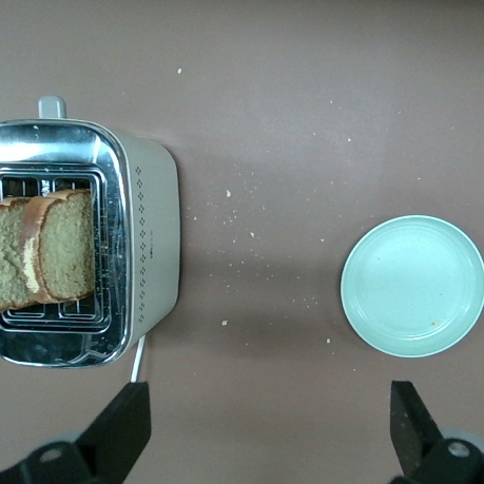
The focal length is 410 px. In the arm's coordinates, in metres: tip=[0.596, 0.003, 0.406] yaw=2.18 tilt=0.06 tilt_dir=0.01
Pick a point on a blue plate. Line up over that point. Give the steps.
Blue plate: at (414, 273)
Spot straight below the gripper: (300, 239)
Gap right in the picture ~ 0.160 m
Gap up in the picture ~ -0.051 m
Picture right, in the arm's axes = (cos(yaw), sin(yaw)) = (cos(2.18), sin(2.18)) = (-0.572, 0.820)
Picture up, in the arm's axes = (-sin(yaw), cos(yaw)) = (-0.820, -0.572)
Move = gap right * picture right + gap up * picture up = 0.160 * (-0.572, 0.820) + (-0.051) * (-0.820, -0.572) = (-0.050, 0.160) m
New position = tip + move = (0.596, 0.003) + (-0.050, 0.160) = (0.546, 0.163) m
Distance to move = sqrt((-0.050)**2 + 0.160**2) = 0.168 m
Lined up already (within 0.02 m)? 0.168 >= 0.02, so no
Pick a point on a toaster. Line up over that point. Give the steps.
Toaster: at (52, 152)
Spot straight below the gripper: (300, 239)
Gap right in the picture ~ -0.229 m
Gap up in the picture ~ 0.114 m
Picture right, in the arm's axes = (cos(yaw), sin(yaw)) = (cos(2.18), sin(2.18)) = (-0.572, 0.820)
Picture up, in the arm's axes = (-sin(yaw), cos(yaw)) = (-0.820, -0.572)
Move = gap right * picture right + gap up * picture up = -0.229 * (-0.572, 0.820) + 0.114 * (-0.820, -0.572) = (0.038, -0.253) m
New position = tip + move = (0.596, 0.003) + (0.038, -0.253) = (0.634, -0.250) m
Distance to move = sqrt(0.038**2 + (-0.253)**2) = 0.256 m
Lined up already (within 0.02 m)? 0.256 >= 0.02, so no
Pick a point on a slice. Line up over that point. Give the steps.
Slice: at (56, 238)
Spot straight below the gripper: (300, 239)
Gap right in the picture ~ -0.214 m
Gap up in the picture ~ 0.034 m
Picture right, in the arm's axes = (cos(yaw), sin(yaw)) = (cos(2.18), sin(2.18)) = (-0.572, 0.820)
Picture up, in the arm's axes = (-sin(yaw), cos(yaw)) = (-0.820, -0.572)
Move = gap right * picture right + gap up * picture up = -0.214 * (-0.572, 0.820) + 0.034 * (-0.820, -0.572) = (0.095, -0.195) m
New position = tip + move = (0.596, 0.003) + (0.095, -0.195) = (0.691, -0.192) m
Distance to move = sqrt(0.095**2 + (-0.195)**2) = 0.217 m
Lined up already (within 0.02 m)? 0.217 >= 0.02, so no
